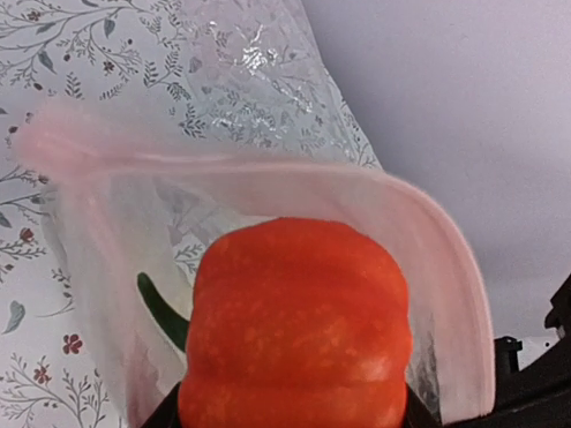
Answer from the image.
Query: Does the gap between the lens and the spot at (411, 423) exceed 5.8 in? True or false?
Result: false
Query: Find the depth of the spot at (510, 156). Answer in a sentence.
Result: It's 22.2 in away.
Query: Need the farther of the spot at (42, 65) and the spot at (129, 410) from the camera. Answer in a sentence.
Result: That would be the spot at (42, 65).
Query: Give me the range from the camera to the spot at (220, 114). Answer in a sentence.
Result: The depth is 17.9 in.
Query: Tell me the distance from the camera to the spot at (190, 222). Tell me briefly.
Result: 14.6 in, roughly.
Query: is the spot at (275, 37) further away than 10 in from cam
True or false?
Result: true
Query: So how far is the spot at (510, 156) from the spot at (220, 114)? Answer in a sentence.
Result: It comes to 18.0 in.
